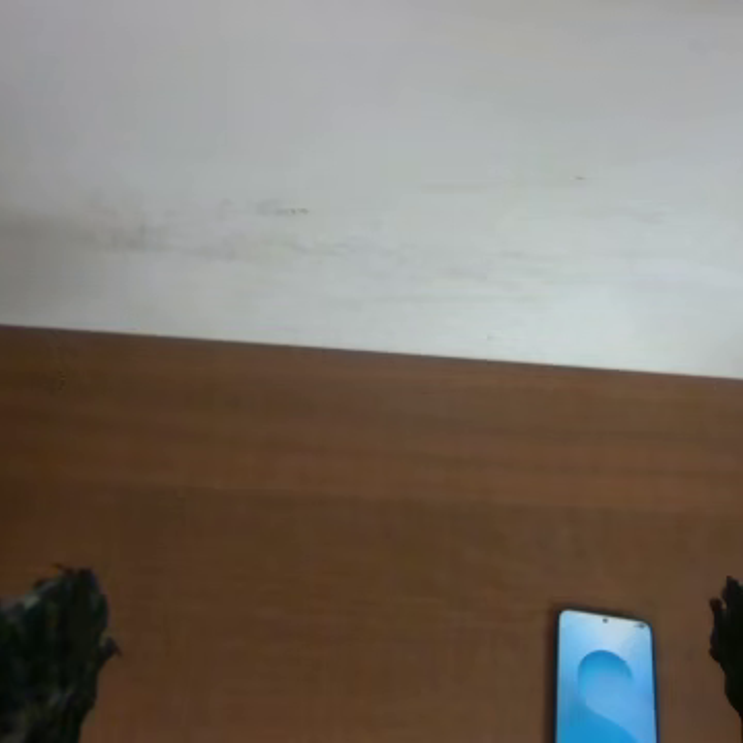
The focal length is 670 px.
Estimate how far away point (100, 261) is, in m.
0.551
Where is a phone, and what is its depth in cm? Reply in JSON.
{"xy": [607, 711], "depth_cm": 48.5}
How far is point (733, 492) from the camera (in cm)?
61.1
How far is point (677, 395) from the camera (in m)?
0.665
